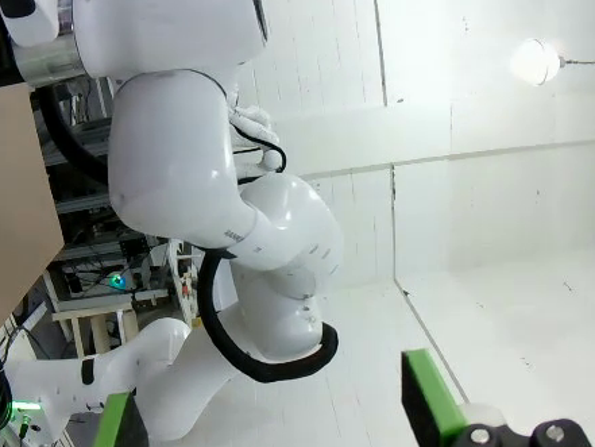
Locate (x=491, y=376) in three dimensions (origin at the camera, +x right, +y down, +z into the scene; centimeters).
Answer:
(154.1, 117.5, 352.2)

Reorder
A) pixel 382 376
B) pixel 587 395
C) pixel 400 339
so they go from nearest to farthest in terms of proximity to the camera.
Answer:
pixel 587 395, pixel 382 376, pixel 400 339

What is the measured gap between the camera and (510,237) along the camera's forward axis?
4.810 meters

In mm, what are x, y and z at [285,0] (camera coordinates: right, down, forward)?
(-72, -1768, 3626)

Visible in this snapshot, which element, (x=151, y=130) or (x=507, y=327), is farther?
(x=507, y=327)

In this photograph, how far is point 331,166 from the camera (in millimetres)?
4270

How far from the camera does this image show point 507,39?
3.940 m

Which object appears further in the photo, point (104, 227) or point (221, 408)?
point (221, 408)

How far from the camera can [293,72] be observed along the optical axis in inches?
152.90

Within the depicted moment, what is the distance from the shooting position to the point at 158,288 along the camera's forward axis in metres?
2.767

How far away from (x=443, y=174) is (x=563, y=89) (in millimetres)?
1528

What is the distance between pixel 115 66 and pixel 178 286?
2228 millimetres

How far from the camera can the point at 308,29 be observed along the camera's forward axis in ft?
12.294

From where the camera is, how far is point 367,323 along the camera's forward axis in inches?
174.15

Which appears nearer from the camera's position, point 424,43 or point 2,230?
point 2,230

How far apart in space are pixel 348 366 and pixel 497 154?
240.7cm

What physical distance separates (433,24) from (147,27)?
406.0 centimetres

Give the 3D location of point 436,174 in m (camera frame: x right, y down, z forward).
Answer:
(1.292, -0.453, 4.423)

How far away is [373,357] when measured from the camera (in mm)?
3996

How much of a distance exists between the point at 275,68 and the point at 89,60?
3.732 meters

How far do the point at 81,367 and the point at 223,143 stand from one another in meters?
0.685

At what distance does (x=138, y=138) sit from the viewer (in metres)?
0.332

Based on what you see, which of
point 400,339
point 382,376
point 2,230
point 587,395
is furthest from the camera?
point 400,339
